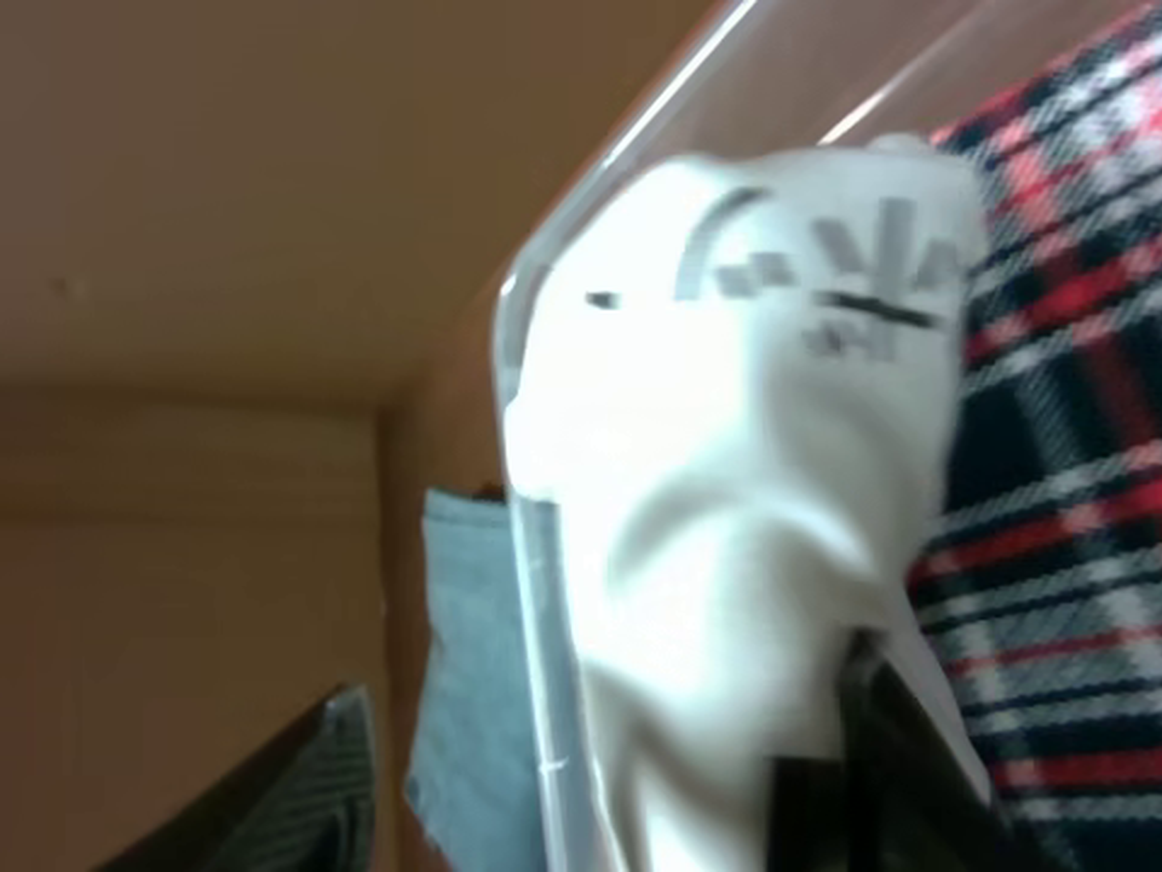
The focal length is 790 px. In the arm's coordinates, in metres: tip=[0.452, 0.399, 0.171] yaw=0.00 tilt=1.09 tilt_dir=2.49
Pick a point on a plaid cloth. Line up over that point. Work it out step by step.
Plaid cloth: at (1148, 580)
Spot straight below the gripper: (627, 717)
Gap right in the picture ≈ 0.026 m
Gap up in the picture ≈ 0.016 m
Picture right, in the arm's axes = (cos(yaw), sin(yaw)) = (cos(0.00), sin(0.00)) = (1.000, 0.000)
Picture up, in the arm's axes = (-sin(yaw), cos(yaw)) = (0.000, 1.000)
Move = gap right × picture right + gap up × picture up = 0.026 × (1.000, 0.000) + 0.016 × (0.000, 1.000) = (0.026, 0.016) m
New position = tip + move = (0.452, 0.399) + (0.026, 0.016) = (0.478, 0.415) m
Length of the move = √(0.026² + 0.016²) = 0.031 m
Lined up before the move (within 0.02 m)? 0.031 ≥ 0.02, so no
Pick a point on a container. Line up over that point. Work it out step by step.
Container: at (797, 73)
Spot straight below the gripper: (627, 717)
Gap right in the picture ≈ -0.127 m (measured in the arm's xy plane; from this camera angle, the point appears right of the landing spot)
Gap up in the picture ≈ 0.214 m
Picture right, in the arm's axes = (cos(yaw), sin(yaw)) = (cos(0.00), sin(0.00)) = (1.000, 0.000)
Picture up, in the arm's axes = (-sin(yaw), cos(yaw)) = (0.000, 1.000)
Move = gap right × picture right + gap up × picture up = -0.127 × (1.000, 0.000) + 0.214 × (0.000, 1.000) = (-0.127, 0.214) m
New position = tip + move = (0.452, 0.399) + (-0.127, 0.214) = (0.325, 0.613) m
Length of the move = √((-0.127)² + 0.214²) = 0.249 m
Lined up before the move (within 0.02 m)? 0.249 ≥ 0.02, so no
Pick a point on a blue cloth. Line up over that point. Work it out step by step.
Blue cloth: at (470, 788)
Spot straight below the gripper: (627, 717)
Gap right in the picture ≈ -0.348 m
Gap up in the picture ≈ -0.117 m
Picture right, in the arm's axes = (cos(yaw), sin(yaw)) = (cos(0.00), sin(0.00)) = (1.000, 0.000)
Picture up, in the arm's axes = (-sin(yaw), cos(yaw)) = (0.000, 1.000)
Move = gap right × picture right + gap up × picture up = -0.348 × (1.000, 0.000) + (-0.117) × (0.000, 1.000) = (-0.348, -0.117) m
New position = tip + move = (0.452, 0.399) + (-0.348, -0.117) = (0.104, 0.282) m
Length of the move = √((-0.348)² + (-0.117)²) = 0.367 m
Lined up before the move (within 0.02 m)? 0.367 ≥ 0.02, so no
